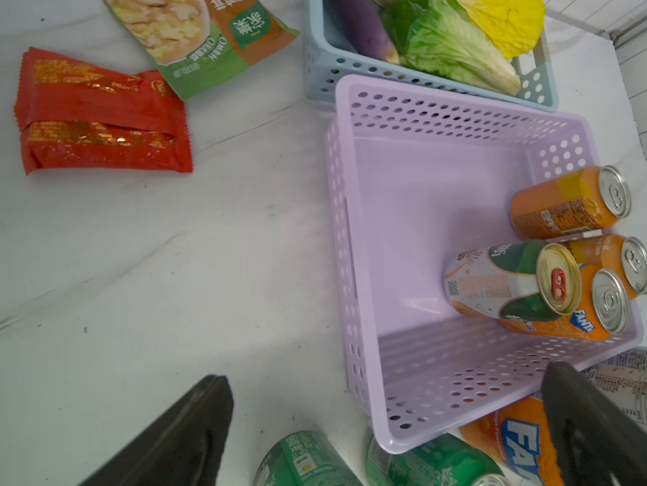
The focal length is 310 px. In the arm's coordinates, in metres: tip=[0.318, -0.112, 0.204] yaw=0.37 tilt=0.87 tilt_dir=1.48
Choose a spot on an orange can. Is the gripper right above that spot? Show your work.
Orange can: at (578, 203)
Spot straight below the gripper: (259, 335)
Offset right in the image ≈ 0.285 m
Offset up in the image ≈ 0.113 m
Image right, in the arm's axes = (cos(yaw), sin(yaw)) = (cos(0.37), sin(0.37)) = (0.932, 0.362)
Image up, in the arm's axes = (-sin(yaw), cos(yaw)) = (-0.362, 0.932)
Move = offset right × image right + offset up × image up = 0.285 × (0.932, 0.362) + 0.113 × (-0.362, 0.932) = (0.225, 0.208) m
Target = tip + move = (0.318, -0.112) + (0.225, 0.208) = (0.543, 0.096) m
Distance to move = √(0.225² + 0.208²) = 0.306 m
Lined up (within 0.02 m)? 0.306 ≥ 0.02, so no
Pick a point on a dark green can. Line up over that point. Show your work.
Dark green can: at (444, 461)
Spot straight below the gripper: (259, 335)
Offset right in the image ≈ 0.106 m
Offset up in the image ≈ -0.071 m
Image right, in the arm's axes = (cos(yaw), sin(yaw)) = (cos(0.37), sin(0.37)) = (0.932, 0.362)
Image up, in the arm's axes = (-sin(yaw), cos(yaw)) = (-0.362, 0.932)
Move = offset right × image right + offset up × image up = 0.106 × (0.932, 0.362) + (-0.071) × (-0.362, 0.932) = (0.124, -0.028) m
Target = tip + move = (0.318, -0.112) + (0.124, -0.028) = (0.442, -0.140) m
Distance to move = √(0.124² + (-0.028)²) = 0.127 m
Lined up to begin with (within 0.02 m)? 0.127 ≥ 0.02, so no
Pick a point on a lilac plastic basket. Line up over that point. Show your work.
Lilac plastic basket: at (432, 156)
Spot straight below the gripper: (259, 335)
Offset right in the image ≈ 0.181 m
Offset up in the image ≈ 0.179 m
Image right, in the arm's axes = (cos(yaw), sin(yaw)) = (cos(0.37), sin(0.37)) = (0.932, 0.362)
Image up, in the arm's axes = (-sin(yaw), cos(yaw)) = (-0.362, 0.932)
Move = offset right × image right + offset up × image up = 0.181 × (0.932, 0.362) + 0.179 × (-0.362, 0.932) = (0.104, 0.232) m
Target = tip + move = (0.318, -0.112) + (0.104, 0.232) = (0.422, 0.120) m
Distance to move = √(0.104² + 0.232²) = 0.254 m
Lined up to begin with (within 0.02 m)? 0.254 ≥ 0.02, so no
